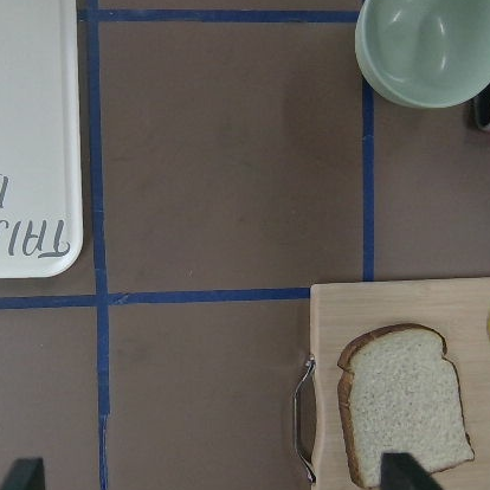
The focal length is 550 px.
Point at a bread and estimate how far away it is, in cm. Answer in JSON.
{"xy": [405, 406], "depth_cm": 48.7}
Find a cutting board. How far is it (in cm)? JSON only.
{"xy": [485, 488], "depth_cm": 50.0}
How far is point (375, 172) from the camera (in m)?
0.48
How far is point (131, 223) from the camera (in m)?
0.47
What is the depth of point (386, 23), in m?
0.47
